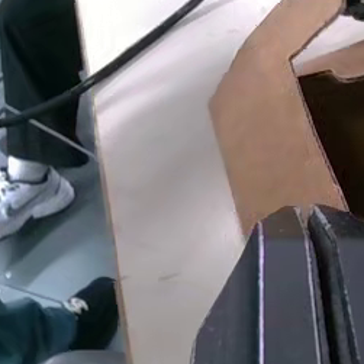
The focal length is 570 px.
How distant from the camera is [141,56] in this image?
0.323 meters

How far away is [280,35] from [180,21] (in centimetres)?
20.1

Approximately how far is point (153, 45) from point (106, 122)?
5.6 cm

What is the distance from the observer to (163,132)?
0.277 meters

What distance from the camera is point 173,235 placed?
0.772ft

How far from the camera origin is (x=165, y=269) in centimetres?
22.6

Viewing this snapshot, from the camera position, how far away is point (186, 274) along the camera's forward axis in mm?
220

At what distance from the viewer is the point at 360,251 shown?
0.076 metres

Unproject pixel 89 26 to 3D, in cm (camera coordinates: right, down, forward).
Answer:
(-5.8, -9.7, 36.6)

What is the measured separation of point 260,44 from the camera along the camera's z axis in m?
0.140

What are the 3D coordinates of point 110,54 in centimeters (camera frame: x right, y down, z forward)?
(-4.1, -7.3, 33.6)

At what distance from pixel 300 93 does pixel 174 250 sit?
12.0 cm

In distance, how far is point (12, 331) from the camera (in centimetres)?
98.8

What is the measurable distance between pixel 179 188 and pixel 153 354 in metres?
0.075

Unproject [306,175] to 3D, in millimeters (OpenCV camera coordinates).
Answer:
(25, -1, 112)

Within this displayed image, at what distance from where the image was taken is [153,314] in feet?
0.710
